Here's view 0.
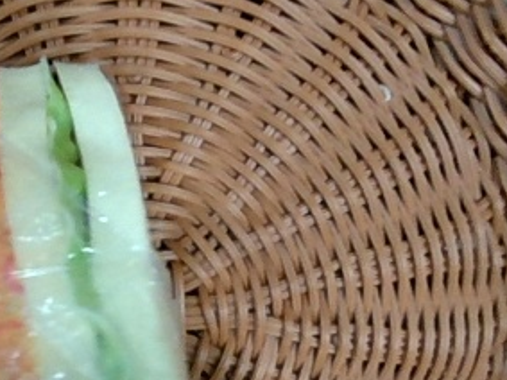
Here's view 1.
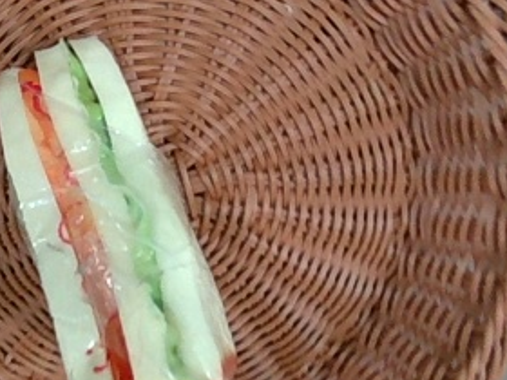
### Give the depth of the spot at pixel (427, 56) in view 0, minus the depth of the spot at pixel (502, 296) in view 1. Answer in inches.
-2.9 inches

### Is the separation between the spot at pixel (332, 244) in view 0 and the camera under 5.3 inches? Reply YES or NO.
NO

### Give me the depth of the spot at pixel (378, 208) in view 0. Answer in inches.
7.8 inches

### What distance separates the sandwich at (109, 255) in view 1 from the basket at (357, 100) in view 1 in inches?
5.1 inches

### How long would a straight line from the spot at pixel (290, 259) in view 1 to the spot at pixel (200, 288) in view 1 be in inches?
3.6 inches

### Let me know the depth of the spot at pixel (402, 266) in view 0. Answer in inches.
7.9 inches

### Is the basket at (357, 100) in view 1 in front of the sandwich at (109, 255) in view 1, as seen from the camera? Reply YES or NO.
NO

